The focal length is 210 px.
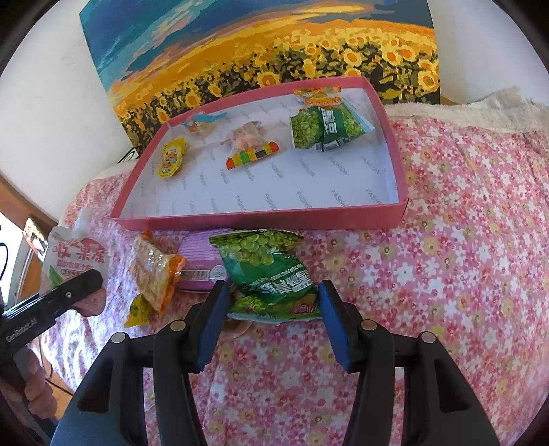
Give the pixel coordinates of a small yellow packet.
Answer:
(139, 310)

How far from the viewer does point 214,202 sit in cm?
18.4

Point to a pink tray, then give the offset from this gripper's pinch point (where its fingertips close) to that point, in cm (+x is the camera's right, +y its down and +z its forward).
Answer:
[261, 216], offset (-1.0, -4.5, -0.1)

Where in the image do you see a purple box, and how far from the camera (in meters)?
(201, 264), 0.139 meters

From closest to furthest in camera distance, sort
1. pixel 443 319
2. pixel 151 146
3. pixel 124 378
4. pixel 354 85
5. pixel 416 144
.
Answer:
1. pixel 124 378
2. pixel 443 319
3. pixel 416 144
4. pixel 354 85
5. pixel 151 146

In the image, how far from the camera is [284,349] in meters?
0.115

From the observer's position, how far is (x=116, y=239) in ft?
0.719

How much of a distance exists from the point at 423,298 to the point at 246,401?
129 mm

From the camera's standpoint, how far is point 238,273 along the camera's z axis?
0.117 metres

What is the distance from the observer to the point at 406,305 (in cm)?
10.5

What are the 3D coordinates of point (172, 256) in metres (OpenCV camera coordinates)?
(-0.069, 0.018, 0.130)

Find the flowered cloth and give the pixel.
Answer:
[463, 240]

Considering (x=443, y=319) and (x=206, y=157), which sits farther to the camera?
(x=206, y=157)

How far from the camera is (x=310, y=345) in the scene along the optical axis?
11.2cm

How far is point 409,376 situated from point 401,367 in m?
0.047

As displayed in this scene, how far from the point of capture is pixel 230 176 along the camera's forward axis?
7.55 inches

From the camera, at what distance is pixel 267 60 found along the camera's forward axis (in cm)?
18.7

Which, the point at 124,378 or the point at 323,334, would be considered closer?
the point at 124,378

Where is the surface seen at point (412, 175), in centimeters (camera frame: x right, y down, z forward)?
(11.1, -4.4, 14.0)

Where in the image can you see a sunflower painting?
(261, 45)

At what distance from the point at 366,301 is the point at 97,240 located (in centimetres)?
34.8

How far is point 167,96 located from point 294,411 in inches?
14.73

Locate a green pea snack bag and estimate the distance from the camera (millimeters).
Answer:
[271, 268], 116 millimeters
